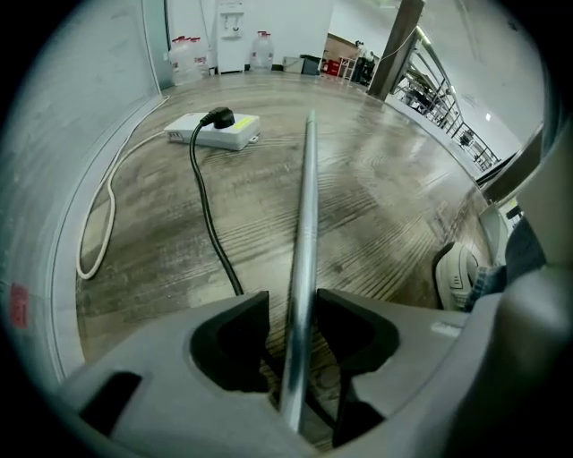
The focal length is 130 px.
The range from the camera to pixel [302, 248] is 12 centimetres.
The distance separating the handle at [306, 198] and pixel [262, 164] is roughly 9 centimetres.
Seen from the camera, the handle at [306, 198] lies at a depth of 14 centimetres.
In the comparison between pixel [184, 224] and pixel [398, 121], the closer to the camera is pixel [184, 224].
